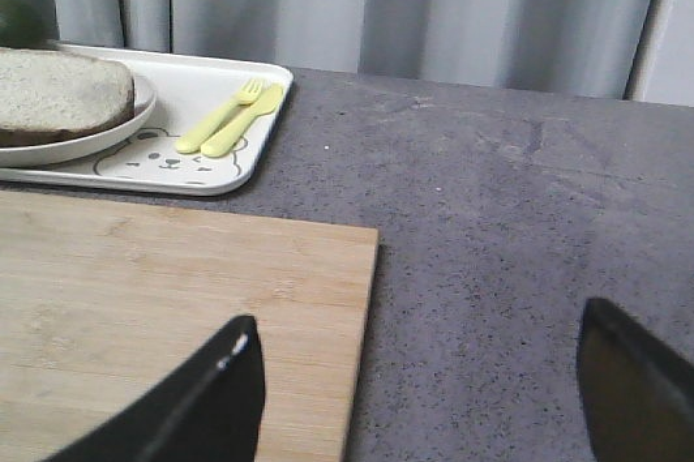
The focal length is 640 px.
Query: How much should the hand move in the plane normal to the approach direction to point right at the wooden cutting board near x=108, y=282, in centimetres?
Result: Go 18.8 centimetres left and 12.4 centimetres down.
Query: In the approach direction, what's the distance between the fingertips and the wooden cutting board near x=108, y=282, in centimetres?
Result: Still 24.3 centimetres.
